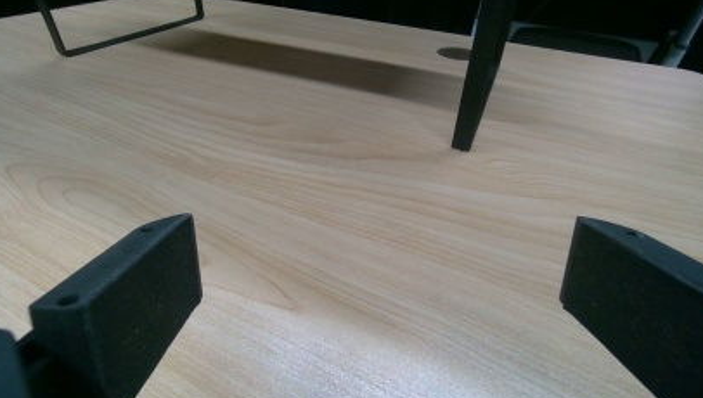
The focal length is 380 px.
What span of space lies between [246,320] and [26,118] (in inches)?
10.67

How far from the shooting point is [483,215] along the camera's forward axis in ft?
0.742

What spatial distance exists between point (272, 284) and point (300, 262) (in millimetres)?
19

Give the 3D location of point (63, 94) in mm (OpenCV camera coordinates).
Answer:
(-256, -93, 327)

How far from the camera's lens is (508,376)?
14.7cm

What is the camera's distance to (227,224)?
20.6 cm

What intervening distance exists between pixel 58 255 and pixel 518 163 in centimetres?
28.7

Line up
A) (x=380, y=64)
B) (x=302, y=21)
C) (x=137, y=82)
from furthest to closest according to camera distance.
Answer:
(x=302, y=21) > (x=380, y=64) > (x=137, y=82)

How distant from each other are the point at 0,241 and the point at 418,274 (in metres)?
0.209

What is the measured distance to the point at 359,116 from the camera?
32.4 cm

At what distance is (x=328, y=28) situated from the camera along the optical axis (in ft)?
1.841

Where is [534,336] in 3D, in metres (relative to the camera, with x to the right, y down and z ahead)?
(0.078, 0.059, 0.162)

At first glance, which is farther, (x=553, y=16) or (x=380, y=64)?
(x=553, y=16)

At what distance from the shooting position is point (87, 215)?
205 mm

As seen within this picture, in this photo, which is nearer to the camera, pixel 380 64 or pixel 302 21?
pixel 380 64

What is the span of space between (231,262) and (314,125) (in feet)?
0.506

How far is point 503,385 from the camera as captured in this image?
0.144m

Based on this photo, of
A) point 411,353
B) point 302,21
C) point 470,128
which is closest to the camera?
point 411,353

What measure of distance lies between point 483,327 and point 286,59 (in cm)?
36.9

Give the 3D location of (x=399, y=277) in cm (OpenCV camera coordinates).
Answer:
(2.3, 3.8, 18.4)

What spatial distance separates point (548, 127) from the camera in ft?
1.080

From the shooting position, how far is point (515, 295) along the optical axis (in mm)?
179

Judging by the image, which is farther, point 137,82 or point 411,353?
point 137,82
